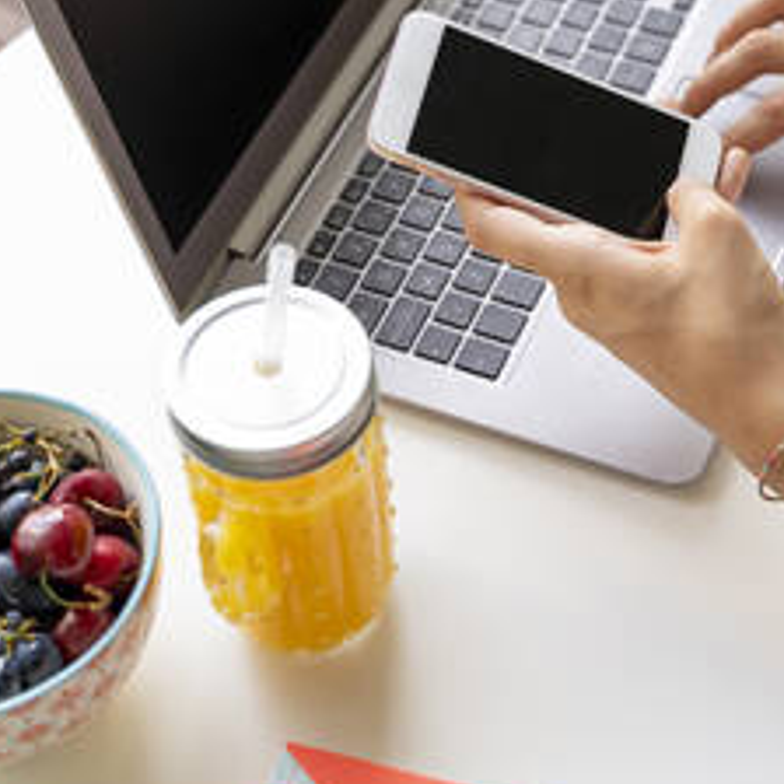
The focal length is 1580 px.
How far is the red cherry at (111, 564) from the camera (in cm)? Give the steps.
Endpoints: (116, 534), (92, 593)
True span ≈ 2.7 cm
Span in the image = √((116 - 92)² + (593 - 534)²) = 64 px
Depth = focal length · true span / span in the image = 1580 · 2.7 / 64 = 66.7 cm
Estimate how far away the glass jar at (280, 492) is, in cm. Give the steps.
Endpoints: (257, 286), (307, 652)
True span ≈ 16.1 cm
Span in the image = √((307 - 257)² + (652 - 286)²) = 369 px
Depth = focal length · true span / span in the image = 1580 · 16.1 / 369 = 68.9 cm
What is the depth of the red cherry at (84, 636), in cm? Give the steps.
Endpoints: (61, 656), (112, 613)
True span ≈ 2.8 cm
Span in the image = √((112 - 61)² + (656 - 613)²) = 67 px
Depth = focal length · true span / span in the image = 1580 · 2.8 / 67 = 66.0 cm
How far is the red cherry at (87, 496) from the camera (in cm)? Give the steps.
Endpoints: (61, 478), (131, 517)
True span ≈ 3.5 cm
Span in the image = √((131 - 61)² + (517 - 478)²) = 80 px
Depth = focal length · true span / span in the image = 1580 · 3.5 / 80 = 69.1 cm
